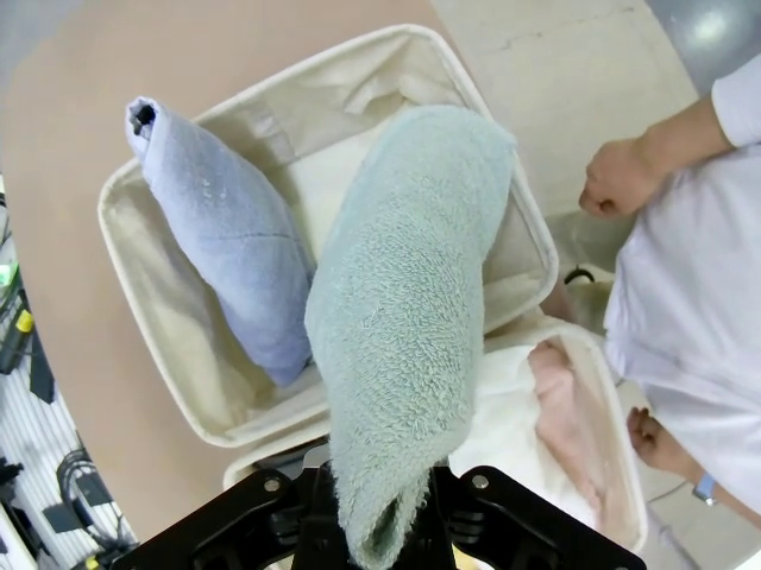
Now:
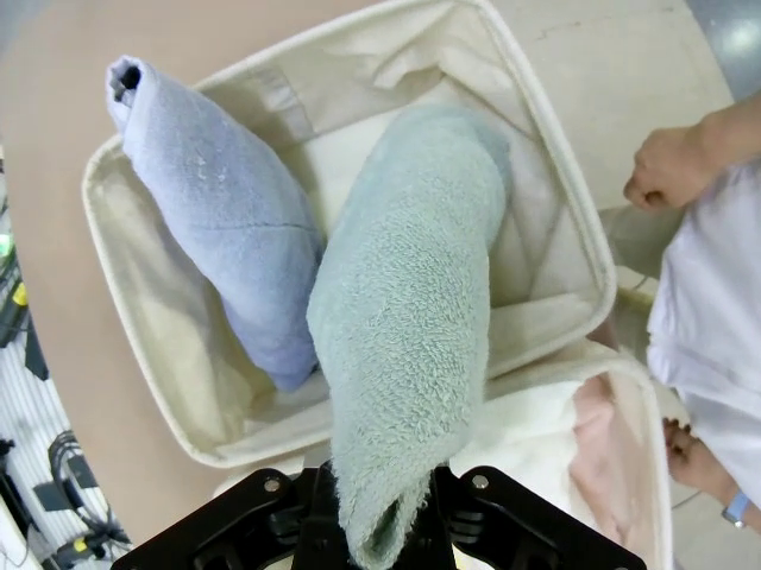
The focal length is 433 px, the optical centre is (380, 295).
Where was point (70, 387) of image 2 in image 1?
[80, 402]
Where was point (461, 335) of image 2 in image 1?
moved
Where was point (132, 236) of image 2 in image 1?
[143, 252]
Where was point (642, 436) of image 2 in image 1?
[600, 395]
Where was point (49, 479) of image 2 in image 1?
[58, 501]
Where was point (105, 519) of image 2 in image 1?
[115, 535]
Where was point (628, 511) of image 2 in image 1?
[603, 474]
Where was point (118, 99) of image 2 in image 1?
[136, 133]
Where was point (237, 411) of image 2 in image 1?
[240, 404]
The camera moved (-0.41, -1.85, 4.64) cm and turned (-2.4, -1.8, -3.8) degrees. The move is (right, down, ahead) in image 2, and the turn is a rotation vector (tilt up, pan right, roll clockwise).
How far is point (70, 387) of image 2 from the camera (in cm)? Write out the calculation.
Match in image 1: (80, 402)
Lens distortion: too large to triangulate
Estimated depth: about 40.8 cm
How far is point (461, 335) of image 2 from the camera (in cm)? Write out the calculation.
Match in image 1: it moved, so can't triangulate
Estimated depth: about 10.8 cm
